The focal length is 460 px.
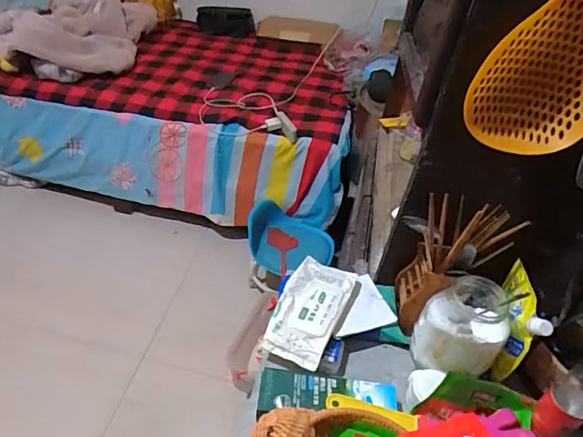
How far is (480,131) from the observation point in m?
0.57

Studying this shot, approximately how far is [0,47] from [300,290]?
59.62 inches

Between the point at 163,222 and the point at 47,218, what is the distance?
0.47 meters

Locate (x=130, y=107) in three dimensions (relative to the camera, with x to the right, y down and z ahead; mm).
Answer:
(-581, -399, 1628)

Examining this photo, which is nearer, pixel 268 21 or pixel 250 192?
pixel 250 192

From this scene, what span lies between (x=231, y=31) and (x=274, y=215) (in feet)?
2.96

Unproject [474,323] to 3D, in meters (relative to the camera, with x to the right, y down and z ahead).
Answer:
(0.243, 0.140, 0.634)

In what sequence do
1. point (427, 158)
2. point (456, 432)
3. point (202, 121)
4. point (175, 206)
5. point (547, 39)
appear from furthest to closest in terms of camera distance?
point (175, 206) → point (202, 121) → point (427, 158) → point (456, 432) → point (547, 39)

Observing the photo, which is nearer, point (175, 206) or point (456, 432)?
point (456, 432)

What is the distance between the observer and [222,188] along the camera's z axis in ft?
5.64

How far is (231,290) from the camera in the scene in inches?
66.52

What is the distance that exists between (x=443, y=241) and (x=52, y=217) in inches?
64.88

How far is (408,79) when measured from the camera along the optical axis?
1.42 metres

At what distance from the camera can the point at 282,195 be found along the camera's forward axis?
5.697 feet

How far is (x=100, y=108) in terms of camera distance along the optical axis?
65.38 inches

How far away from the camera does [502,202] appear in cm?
64.9

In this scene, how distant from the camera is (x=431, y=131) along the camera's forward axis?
65.5 cm

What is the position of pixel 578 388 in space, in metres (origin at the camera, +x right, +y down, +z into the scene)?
(0.373, 0.222, 0.627)

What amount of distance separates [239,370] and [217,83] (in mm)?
1085

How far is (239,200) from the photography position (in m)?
1.73

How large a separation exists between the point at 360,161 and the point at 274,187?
329 millimetres

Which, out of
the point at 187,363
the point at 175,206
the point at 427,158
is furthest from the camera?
the point at 175,206

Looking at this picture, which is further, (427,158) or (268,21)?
(268,21)
